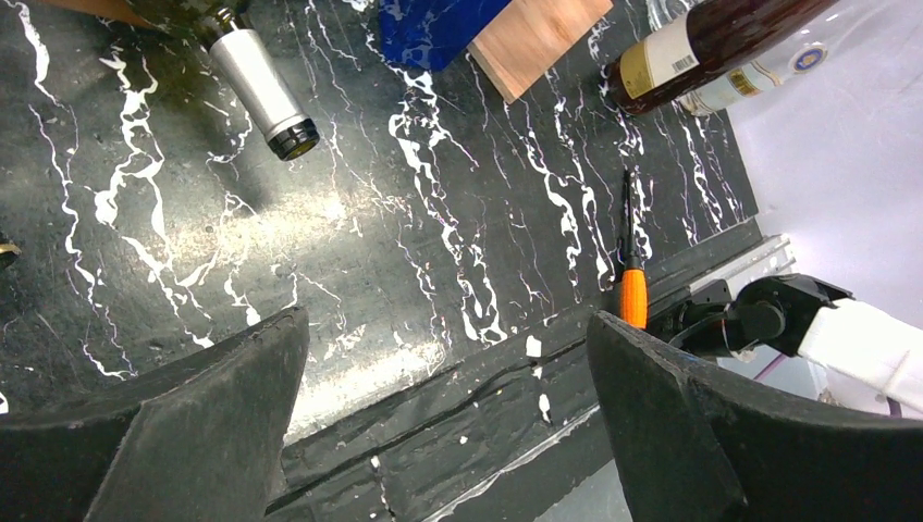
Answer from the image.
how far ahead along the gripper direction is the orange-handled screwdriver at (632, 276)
22.8 centimeters
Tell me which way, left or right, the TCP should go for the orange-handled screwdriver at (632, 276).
Right
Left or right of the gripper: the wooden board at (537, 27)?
Right
